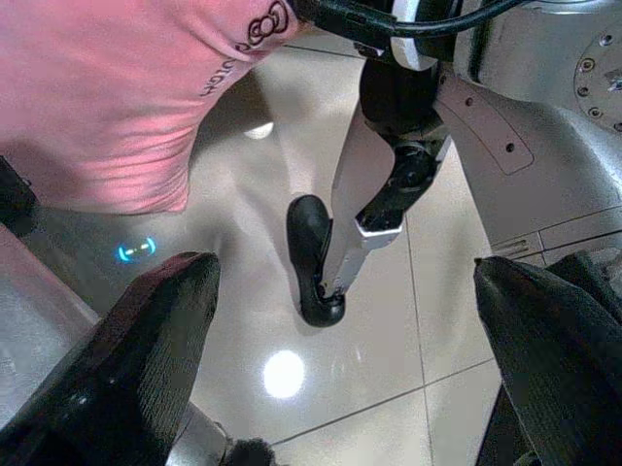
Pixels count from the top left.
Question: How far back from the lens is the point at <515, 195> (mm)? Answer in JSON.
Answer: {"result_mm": 237}

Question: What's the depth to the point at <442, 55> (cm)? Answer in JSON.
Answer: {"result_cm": 22.5}

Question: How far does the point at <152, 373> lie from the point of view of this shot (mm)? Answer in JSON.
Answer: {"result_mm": 66}

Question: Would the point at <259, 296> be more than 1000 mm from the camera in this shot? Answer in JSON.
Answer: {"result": false}

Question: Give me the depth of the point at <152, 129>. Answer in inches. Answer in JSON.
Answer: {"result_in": 12.3}

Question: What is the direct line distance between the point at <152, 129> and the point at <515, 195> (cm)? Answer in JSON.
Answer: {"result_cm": 26.9}

